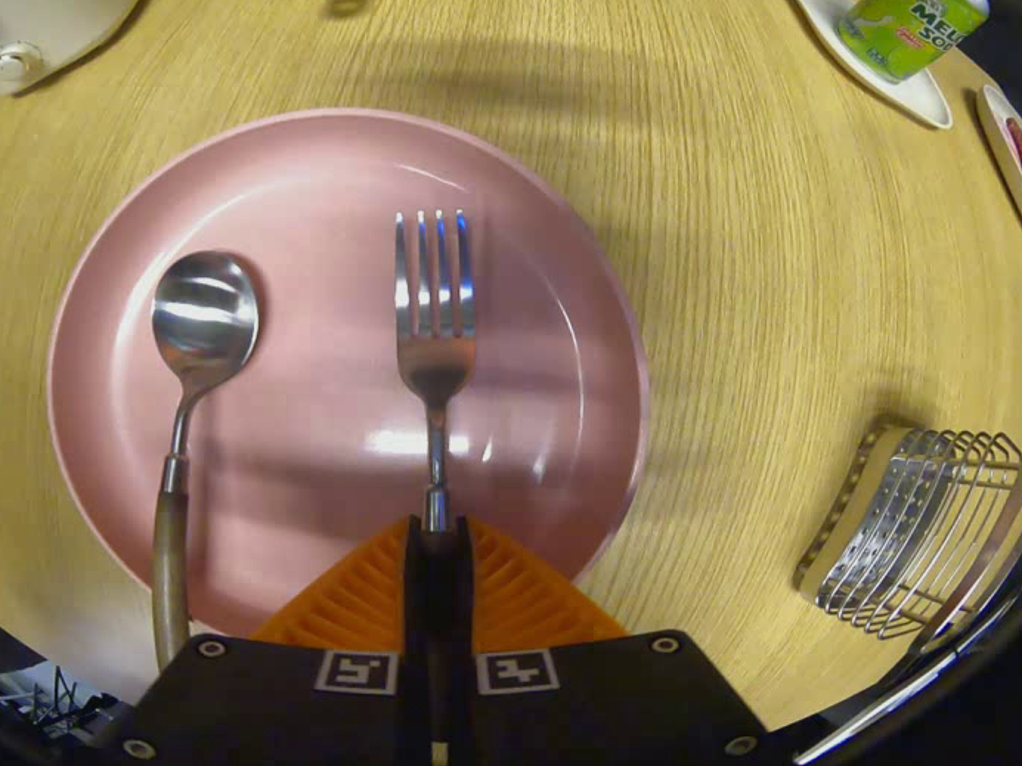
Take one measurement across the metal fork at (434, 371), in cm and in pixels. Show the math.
Physical span ~ 2.2 cm
Endpoints: (399, 373), (470, 369)
Span in pixels = sqrt((470 - 399)**2 + (373 - 369)**2) = 71 px
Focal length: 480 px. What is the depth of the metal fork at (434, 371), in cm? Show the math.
Depth = focal length * physical span / span in pixels = 480 * 2.2 / 71 = 14.9 cm
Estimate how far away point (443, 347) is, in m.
0.148
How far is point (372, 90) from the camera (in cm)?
18.3
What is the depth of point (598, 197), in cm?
17.1
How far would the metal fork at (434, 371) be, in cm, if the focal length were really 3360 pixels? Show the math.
Depth = focal length * physical span / span in pixels = 3360 * 2.2 / 71 = 104.1 cm
